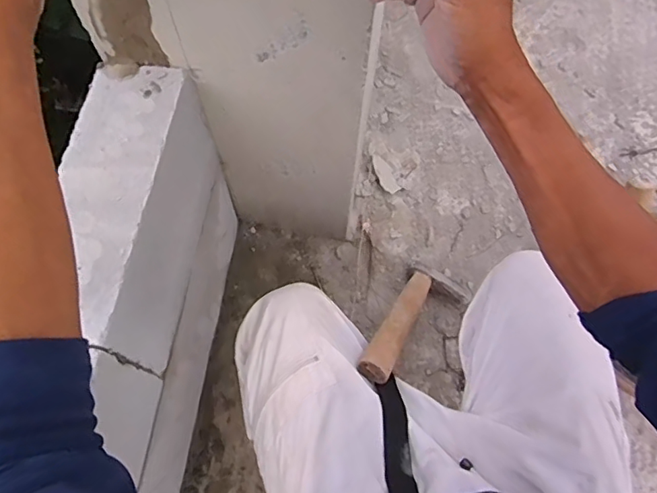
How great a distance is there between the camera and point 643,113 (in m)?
1.126

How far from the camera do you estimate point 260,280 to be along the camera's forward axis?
37.78 inches

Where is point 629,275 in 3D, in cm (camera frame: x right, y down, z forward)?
(21.9, 2.1, 38.0)

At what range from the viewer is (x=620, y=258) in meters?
0.380

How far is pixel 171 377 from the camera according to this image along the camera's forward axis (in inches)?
27.06

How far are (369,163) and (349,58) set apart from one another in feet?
1.656

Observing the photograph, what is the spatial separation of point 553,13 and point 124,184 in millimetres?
1120

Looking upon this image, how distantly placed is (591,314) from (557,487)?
22.1 centimetres

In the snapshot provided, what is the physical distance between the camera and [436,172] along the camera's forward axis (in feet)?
3.422

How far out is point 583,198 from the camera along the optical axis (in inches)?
14.95

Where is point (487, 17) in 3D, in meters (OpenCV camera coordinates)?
(0.105, -0.151, 0.345)

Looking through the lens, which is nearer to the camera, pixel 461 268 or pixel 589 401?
pixel 589 401

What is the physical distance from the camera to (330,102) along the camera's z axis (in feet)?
1.941

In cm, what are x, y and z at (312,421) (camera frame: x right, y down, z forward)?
(-1.8, 19.3, 57.6)

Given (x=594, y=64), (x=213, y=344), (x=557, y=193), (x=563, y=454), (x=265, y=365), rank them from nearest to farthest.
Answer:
(x=557, y=193) → (x=563, y=454) → (x=265, y=365) → (x=213, y=344) → (x=594, y=64)

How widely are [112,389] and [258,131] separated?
0.362 metres

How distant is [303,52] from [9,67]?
1.013ft

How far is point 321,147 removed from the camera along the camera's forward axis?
0.695 meters

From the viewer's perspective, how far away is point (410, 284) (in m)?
0.872

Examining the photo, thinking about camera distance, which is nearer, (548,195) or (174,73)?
(548,195)

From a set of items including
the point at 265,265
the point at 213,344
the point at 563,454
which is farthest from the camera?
the point at 265,265

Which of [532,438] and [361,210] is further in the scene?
[361,210]

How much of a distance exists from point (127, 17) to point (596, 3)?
1.157m
